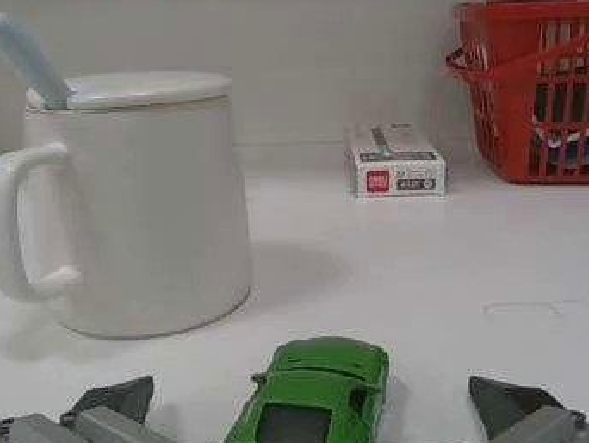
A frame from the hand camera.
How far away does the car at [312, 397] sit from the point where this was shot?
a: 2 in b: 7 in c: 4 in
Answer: b
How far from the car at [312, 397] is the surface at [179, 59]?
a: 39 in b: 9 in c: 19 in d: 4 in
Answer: c
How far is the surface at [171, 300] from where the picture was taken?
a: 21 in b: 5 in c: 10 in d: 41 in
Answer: c
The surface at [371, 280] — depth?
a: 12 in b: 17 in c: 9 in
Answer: a
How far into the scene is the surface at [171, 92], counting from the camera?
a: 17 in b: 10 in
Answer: b
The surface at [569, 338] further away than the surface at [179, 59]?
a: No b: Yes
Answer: a
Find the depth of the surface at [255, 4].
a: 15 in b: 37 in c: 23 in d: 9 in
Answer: c
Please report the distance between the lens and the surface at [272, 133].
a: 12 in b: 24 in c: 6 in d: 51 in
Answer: b
